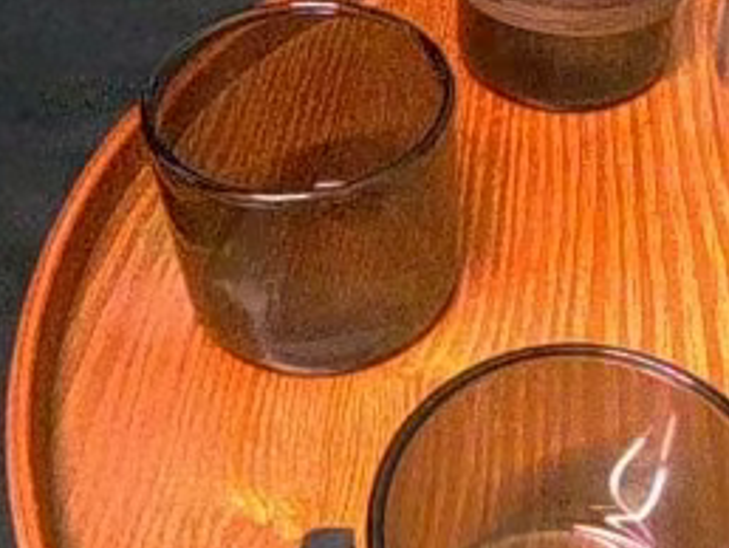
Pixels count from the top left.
<question>The spot at 306,207 is how far from the spot at 142,60 (centimeters)?</question>
<answer>15.7 centimetres.</answer>
<question>The spot at 654,501 and the spot at 105,185: which is further from the camera?</question>
<answer>The spot at 105,185.</answer>
<question>For this photo, is the spot at 380,97 or the spot at 608,442 closer to the camera?</question>
<answer>The spot at 608,442.</answer>
<question>Quick one: the spot at 306,207 or the spot at 142,60, which is farther out from the camera?</question>
<answer>The spot at 142,60.</answer>
